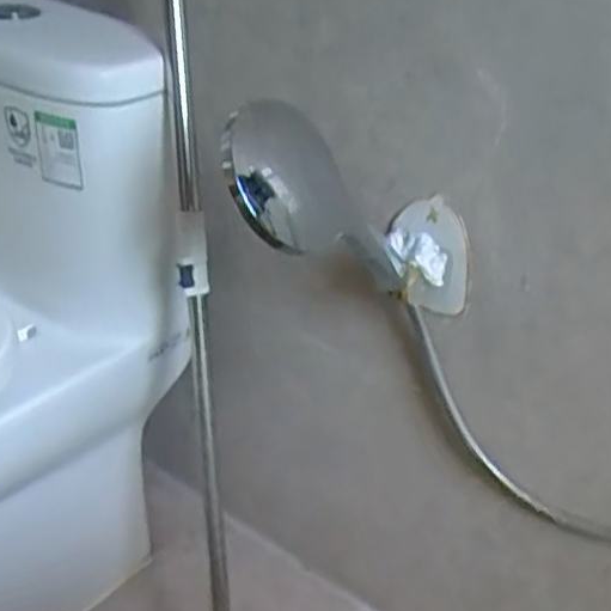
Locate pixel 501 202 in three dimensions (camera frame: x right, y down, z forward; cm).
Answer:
(16.9, -8.9, 68.6)

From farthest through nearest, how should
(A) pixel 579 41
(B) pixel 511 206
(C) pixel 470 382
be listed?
(C) pixel 470 382, (B) pixel 511 206, (A) pixel 579 41

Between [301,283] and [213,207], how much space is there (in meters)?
0.12

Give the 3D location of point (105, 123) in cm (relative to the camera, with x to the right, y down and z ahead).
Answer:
(-17.5, -15.9, 70.5)

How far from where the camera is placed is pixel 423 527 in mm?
886

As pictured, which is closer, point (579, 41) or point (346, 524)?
point (579, 41)

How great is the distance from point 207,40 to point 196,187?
6.11 inches

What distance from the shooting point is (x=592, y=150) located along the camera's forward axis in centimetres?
63.5

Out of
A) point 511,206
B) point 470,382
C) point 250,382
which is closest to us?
point 511,206

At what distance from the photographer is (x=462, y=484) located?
82.8cm

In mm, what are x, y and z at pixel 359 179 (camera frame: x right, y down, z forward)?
(52, -120, 765)

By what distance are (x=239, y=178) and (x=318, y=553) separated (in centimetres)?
59.2

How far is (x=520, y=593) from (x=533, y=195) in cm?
43.9

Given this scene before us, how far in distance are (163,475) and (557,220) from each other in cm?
65.9

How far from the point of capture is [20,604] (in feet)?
2.85

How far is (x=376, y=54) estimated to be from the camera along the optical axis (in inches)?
29.24

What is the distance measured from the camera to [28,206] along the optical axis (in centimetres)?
83.9

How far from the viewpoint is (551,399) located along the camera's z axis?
0.73m

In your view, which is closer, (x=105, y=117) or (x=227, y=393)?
(x=105, y=117)

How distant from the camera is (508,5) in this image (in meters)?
0.64

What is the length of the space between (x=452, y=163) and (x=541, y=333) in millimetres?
173

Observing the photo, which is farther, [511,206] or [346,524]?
[346,524]

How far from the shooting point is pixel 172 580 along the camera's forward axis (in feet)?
3.30
